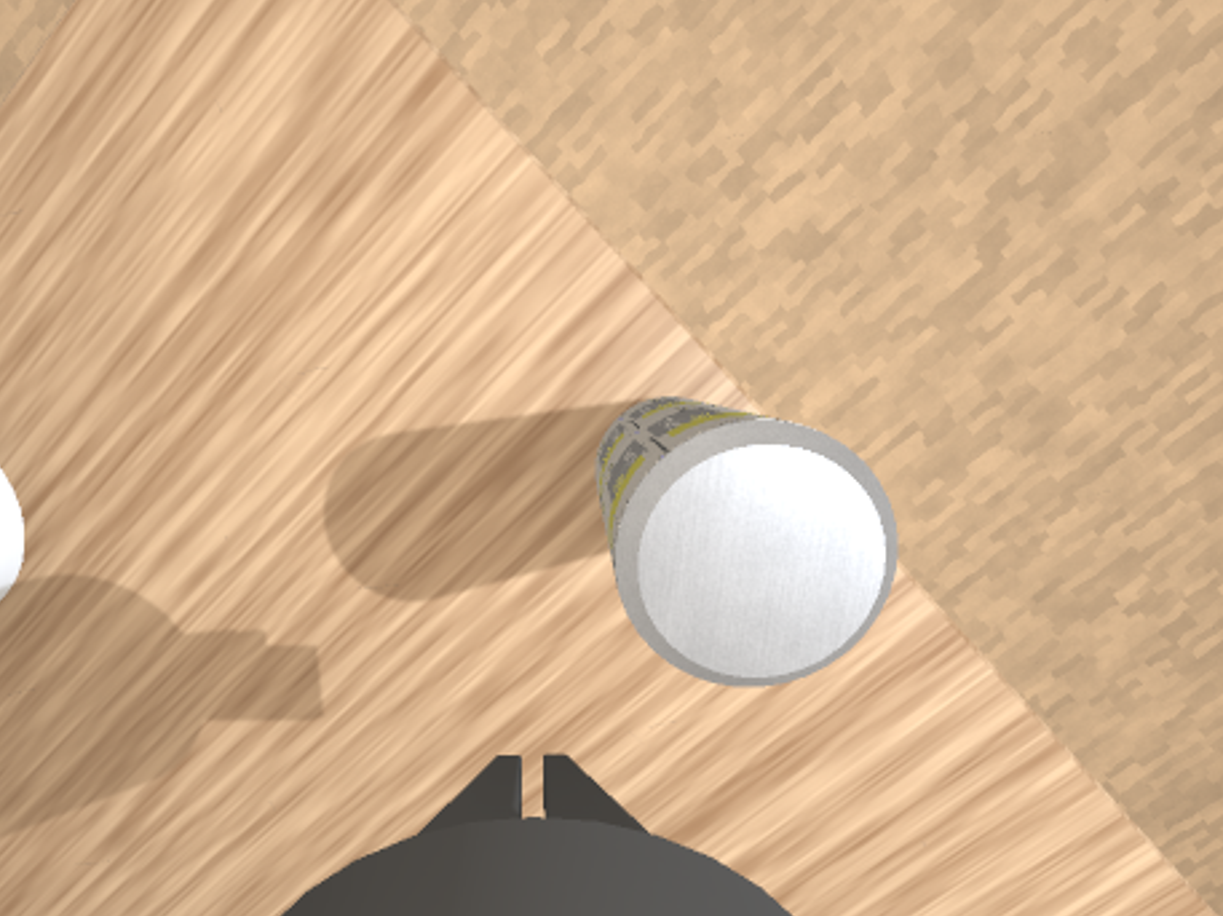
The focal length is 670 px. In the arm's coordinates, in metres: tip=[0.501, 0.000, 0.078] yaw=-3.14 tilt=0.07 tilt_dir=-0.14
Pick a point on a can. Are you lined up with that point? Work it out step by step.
Can: at (742, 539)
Going straight down, the gripper lands at: (554, 557)
Gap right in the image ≈ 0.038 m
Gap up in the image ≈ 0.042 m
Image right, in the arm's axes = (cos(yaw), sin(yaw)) = (cos(-3.14), sin(-3.14)) = (-1.000, -0.002)
Image up, in the arm's axes = (-sin(yaw), cos(yaw)) = (0.002, -1.000)
Move = gap right · image right + gap up · image up = 0.038 · (-1.000, -0.002) + 0.042 · (0.002, -1.000) = (-0.038, -0.042) m
Goal = tip + move = (0.501, 0.000) + (-0.038, -0.042) = (0.463, -0.042) m
Length of the move = √((-0.038)² + (-0.042)²) = 0.057 m
Lined up (within 0.02 m)? 0.057 ≥ 0.02, so no
